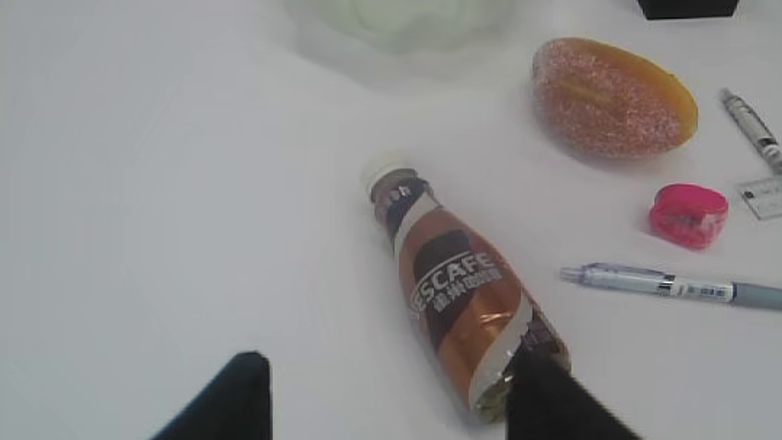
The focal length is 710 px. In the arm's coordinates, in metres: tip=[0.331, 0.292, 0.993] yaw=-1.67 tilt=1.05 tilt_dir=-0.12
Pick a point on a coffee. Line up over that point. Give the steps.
Coffee: at (456, 295)
Where the gripper would land: below the picture
Offset right in the picture ≈ 0.044 m
Offset up in the picture ≈ 0.138 m
Picture right, in the arm's axes = (cos(yaw), sin(yaw)) = (cos(-1.67), sin(-1.67)) = (-0.099, -0.995)
Picture up, in the arm's axes = (-sin(yaw), cos(yaw)) = (0.995, -0.099)
Move = offset right × picture right + offset up × picture up = 0.044 × (-0.099, -0.995) + 0.138 × (0.995, -0.099) = (0.133, -0.057) m
New position = tip + move = (0.331, 0.292) + (0.133, -0.057) = (0.464, 0.235) m
Distance to move = √(0.133² + (-0.057)²) = 0.145 m
Already lined up (within 0.02 m)? 0.145 ≥ 0.02, so no
